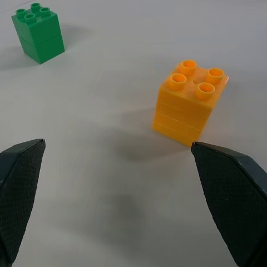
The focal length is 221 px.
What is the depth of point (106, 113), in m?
0.181
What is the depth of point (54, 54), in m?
0.236
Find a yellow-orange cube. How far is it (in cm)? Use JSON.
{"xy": [190, 101], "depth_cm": 13.4}
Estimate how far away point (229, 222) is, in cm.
7.2
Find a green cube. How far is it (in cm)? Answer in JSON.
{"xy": [38, 34], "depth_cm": 21.3}
